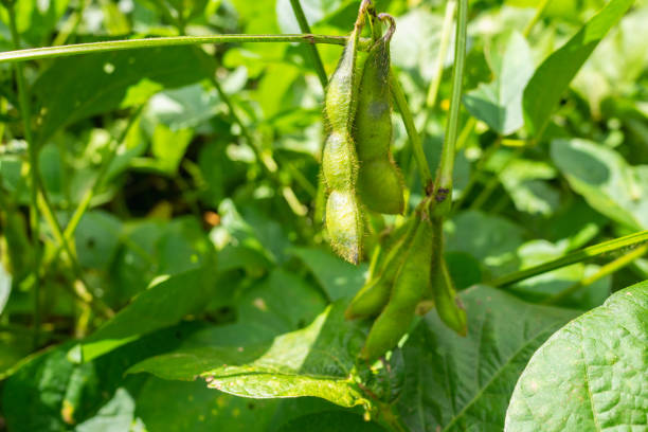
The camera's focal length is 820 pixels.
the soybean pod located at (343, 155) len (centimeters) = 5
the plant stem located at (411, 131) depth from viewpoint (centimeters) = 18
the soybean pod located at (343, 155) → the plant stem located at (411, 131) length (centimeters) = 2
